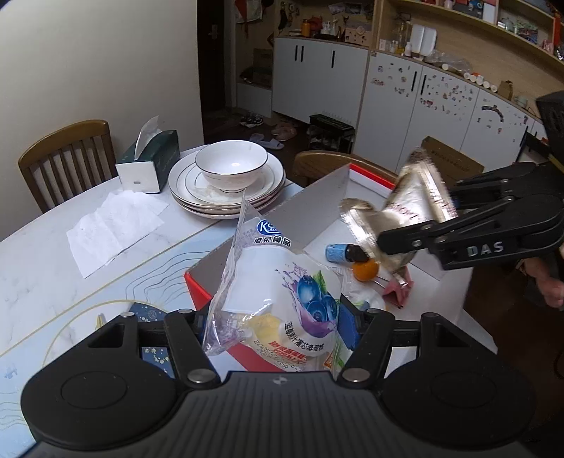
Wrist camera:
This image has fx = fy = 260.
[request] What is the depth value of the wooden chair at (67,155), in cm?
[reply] Approximately 82.4 cm.
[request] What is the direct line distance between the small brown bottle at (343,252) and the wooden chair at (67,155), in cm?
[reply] They're about 116.9 cm apart.
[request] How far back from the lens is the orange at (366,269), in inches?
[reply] 13.2 in or so.
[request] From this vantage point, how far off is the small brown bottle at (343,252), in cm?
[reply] It's roughly 34.8 cm from the lens.
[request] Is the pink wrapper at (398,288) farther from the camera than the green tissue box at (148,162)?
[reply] No.
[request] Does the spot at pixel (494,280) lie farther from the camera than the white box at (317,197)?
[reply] Yes.
